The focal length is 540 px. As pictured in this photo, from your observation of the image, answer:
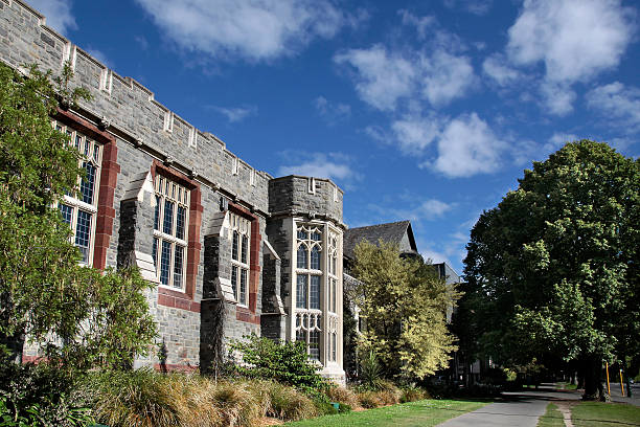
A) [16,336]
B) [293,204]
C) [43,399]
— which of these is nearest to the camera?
[43,399]

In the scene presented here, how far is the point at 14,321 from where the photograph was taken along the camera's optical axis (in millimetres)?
7555

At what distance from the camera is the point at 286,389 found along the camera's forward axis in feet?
44.9

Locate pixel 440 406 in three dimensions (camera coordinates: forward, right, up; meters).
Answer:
(20.19, 4.54, -7.26)

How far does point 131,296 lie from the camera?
29.5ft

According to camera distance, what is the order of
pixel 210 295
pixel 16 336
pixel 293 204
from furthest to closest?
1. pixel 293 204
2. pixel 210 295
3. pixel 16 336

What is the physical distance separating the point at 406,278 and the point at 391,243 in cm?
204

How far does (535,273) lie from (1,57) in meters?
23.7

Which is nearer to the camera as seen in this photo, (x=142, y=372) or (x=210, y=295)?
(x=142, y=372)

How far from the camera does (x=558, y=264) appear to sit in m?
25.3

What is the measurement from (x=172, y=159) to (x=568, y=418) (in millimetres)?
14702

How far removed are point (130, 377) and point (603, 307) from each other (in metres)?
21.3

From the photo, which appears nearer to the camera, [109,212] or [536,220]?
[109,212]

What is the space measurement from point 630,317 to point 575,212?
523 centimetres

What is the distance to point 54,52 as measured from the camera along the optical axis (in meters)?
11.5

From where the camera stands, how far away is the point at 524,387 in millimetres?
52750

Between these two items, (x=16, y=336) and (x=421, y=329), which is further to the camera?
(x=421, y=329)

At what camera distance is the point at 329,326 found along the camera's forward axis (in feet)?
64.9

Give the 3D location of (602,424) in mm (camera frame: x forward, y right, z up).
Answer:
(15047, 7929, -5907)

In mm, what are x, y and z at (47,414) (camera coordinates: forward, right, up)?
(7461, -3786, -2798)

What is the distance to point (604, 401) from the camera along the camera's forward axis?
27.5 m

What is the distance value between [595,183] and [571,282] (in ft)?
16.2

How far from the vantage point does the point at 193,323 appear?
15.2 m
